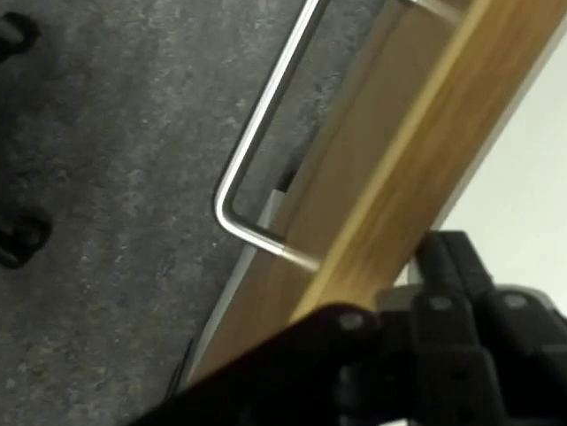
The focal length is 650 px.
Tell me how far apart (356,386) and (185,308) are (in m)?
1.122

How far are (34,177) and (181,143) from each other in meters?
0.273

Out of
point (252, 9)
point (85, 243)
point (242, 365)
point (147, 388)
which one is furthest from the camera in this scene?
point (147, 388)

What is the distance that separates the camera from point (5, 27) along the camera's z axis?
0.993m

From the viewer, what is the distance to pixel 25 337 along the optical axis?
1284mm

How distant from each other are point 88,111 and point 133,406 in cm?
60.3

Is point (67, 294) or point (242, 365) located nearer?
point (242, 365)

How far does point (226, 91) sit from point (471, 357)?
0.968 m

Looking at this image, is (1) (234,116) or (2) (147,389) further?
(2) (147,389)

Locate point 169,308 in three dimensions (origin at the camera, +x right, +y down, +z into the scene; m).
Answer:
(-0.210, 0.176, 1.221)

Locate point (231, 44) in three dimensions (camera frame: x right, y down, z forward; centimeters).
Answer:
(-8.1, -26.2, 100.6)

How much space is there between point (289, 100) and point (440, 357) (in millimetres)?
949

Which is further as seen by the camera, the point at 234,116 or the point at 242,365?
the point at 234,116

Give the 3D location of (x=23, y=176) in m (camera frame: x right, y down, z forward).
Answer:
(-0.448, -0.063, 1.143)

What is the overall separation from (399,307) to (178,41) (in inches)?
37.23

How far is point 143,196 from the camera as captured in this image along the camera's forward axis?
1.132 meters

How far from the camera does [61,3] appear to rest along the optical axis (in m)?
1.015

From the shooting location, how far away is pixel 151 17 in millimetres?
1005

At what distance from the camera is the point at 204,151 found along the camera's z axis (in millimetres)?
1085

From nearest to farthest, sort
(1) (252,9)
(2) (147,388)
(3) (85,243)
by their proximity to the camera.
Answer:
(1) (252,9) → (3) (85,243) → (2) (147,388)

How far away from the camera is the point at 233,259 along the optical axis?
3.814 feet

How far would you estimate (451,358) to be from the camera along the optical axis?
0.101 m

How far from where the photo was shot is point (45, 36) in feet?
3.408
